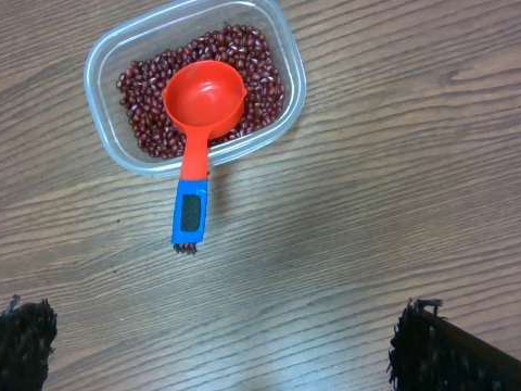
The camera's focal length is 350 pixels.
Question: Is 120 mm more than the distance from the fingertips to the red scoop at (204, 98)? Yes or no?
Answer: No

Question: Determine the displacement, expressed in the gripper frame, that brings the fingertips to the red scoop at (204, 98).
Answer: 21 mm to the left, 21 mm up, 229 mm forward

